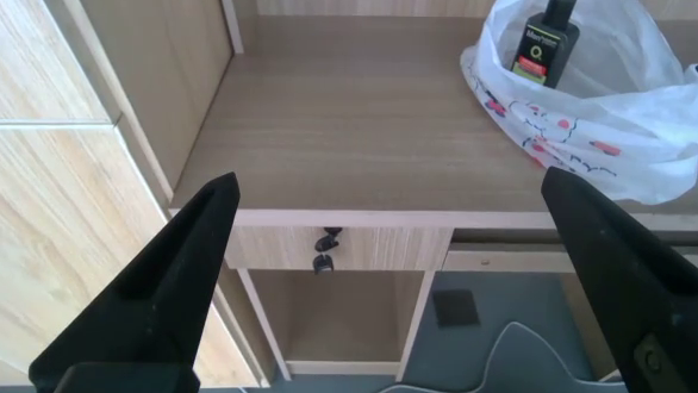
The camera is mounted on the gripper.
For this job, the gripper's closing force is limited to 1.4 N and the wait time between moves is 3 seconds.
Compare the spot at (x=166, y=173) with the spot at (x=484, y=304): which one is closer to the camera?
The spot at (x=166, y=173), it seems.
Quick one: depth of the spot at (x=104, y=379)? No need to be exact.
About 6 cm.
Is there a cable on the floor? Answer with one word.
Yes
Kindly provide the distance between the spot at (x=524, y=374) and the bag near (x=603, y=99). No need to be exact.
Around 86 cm, point to point.
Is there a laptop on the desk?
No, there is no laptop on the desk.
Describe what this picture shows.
Two black gripper fingers reach over a wooden desk that has a white plastic bag with a dark bottle on it, with a drawer and an open cubby below.
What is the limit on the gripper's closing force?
1.4 N
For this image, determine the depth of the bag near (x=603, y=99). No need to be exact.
Depth: 39 cm.
